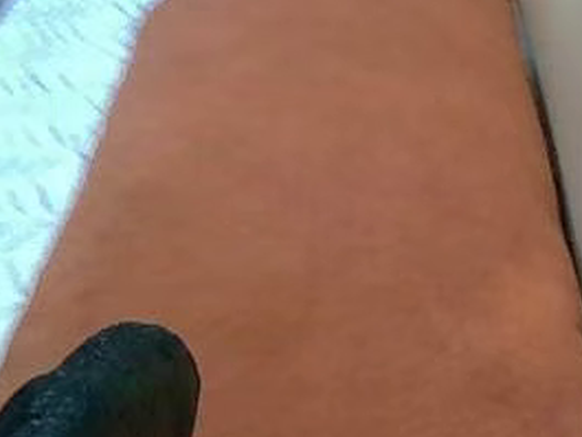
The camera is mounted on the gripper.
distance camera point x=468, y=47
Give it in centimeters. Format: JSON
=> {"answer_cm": 42}
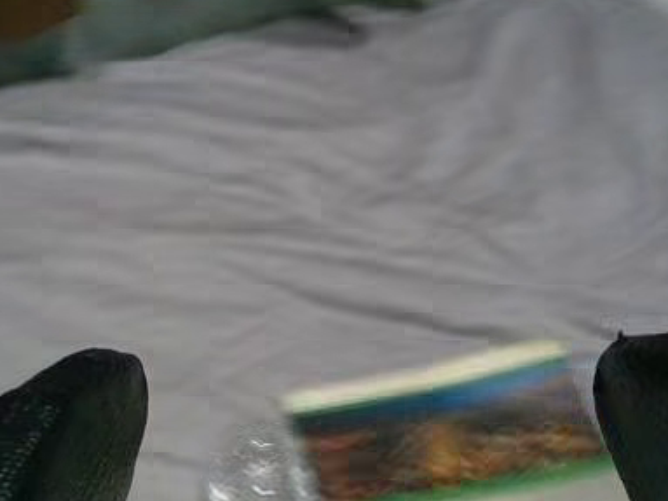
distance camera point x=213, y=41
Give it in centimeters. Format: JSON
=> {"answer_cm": 93}
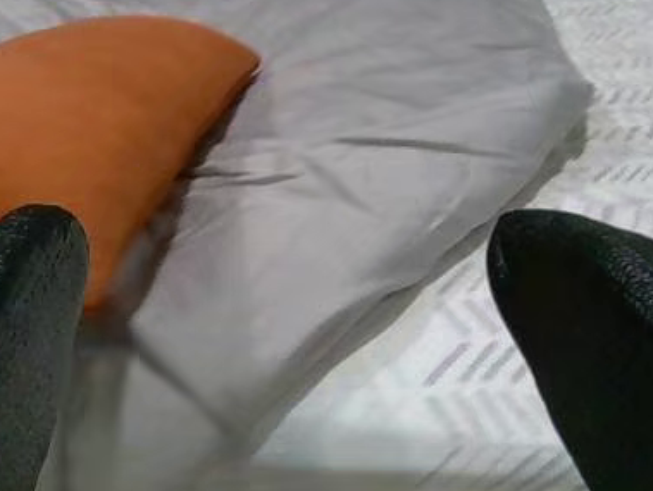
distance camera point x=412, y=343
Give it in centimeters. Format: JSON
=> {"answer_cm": 46}
